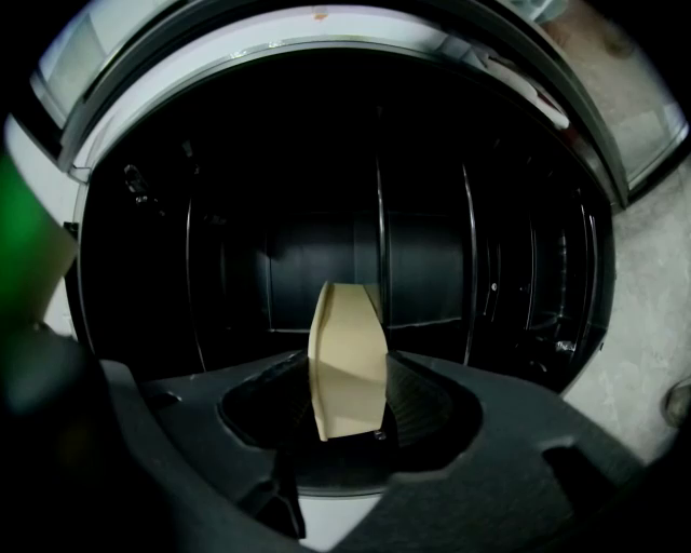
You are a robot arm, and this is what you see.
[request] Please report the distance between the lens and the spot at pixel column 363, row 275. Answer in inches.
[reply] 13.6 inches, roughly.
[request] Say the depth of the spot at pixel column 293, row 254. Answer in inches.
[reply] Approximately 13.4 inches.
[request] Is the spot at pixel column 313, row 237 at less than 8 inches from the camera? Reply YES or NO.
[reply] NO
